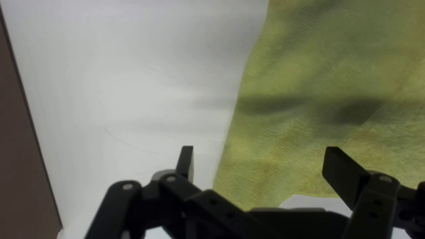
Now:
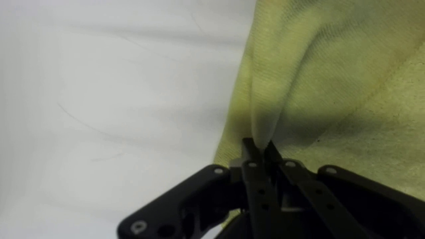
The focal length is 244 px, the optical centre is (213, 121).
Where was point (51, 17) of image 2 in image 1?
[90, 57]
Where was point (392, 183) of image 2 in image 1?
[409, 177]
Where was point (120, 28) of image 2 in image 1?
[146, 60]
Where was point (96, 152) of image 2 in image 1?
[137, 165]
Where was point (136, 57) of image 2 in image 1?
[163, 83]
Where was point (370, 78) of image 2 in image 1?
[376, 81]
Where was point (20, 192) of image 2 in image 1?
[80, 202]
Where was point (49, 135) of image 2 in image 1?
[98, 154]
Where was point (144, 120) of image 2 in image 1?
[175, 136]
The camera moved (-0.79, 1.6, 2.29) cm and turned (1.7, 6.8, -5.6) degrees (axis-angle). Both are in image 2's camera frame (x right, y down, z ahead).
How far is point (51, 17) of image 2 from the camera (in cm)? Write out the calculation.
Match in image 1: (90, 57)
Lens distortion: small
Without the rotation = (90, 57) rotated by (-1.7, -6.8, 5.6) degrees = (60, 47)
Parallax in y = 47 − 17 = 30 px
Pixels from centre = 47 − 121 = -74 px
Depth = (focal length × move down − pixels from centre × move ahead) ÷ parallax = (244 × 1.6 − (-74) × 2.29) ÷ 30 = (390.4 − (-169.46)) ÷ 30 = 559.86 ÷ 30 = 18.7 cm
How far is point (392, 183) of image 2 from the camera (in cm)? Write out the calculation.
Match in image 1: (409, 177)
Lens distortion: small
Without the rotation = (409, 177) rotated by (-1.7, -6.8, 5.6) degrees = (361, 196)
Parallax in x = 361 − 392 = -31 px
Pixels from centre = 361 − 213 = 148 px
Depth = (focal length × move right − pixels from centre × move ahead) ÷ parallax = (244 × (-0.79) − 148 × 2.29) ÷ (-31) = (-192.76 − 338.92) ÷ (-31) = -531.68 ÷ (-31) = 17.2 cm
